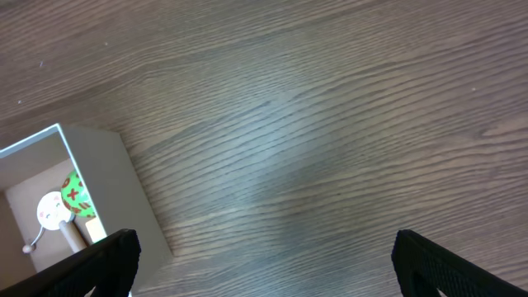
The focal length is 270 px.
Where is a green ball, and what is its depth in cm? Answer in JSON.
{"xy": [76, 200], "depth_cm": 29.8}
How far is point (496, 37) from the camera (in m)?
0.338
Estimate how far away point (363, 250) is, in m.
0.338
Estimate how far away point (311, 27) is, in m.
0.355
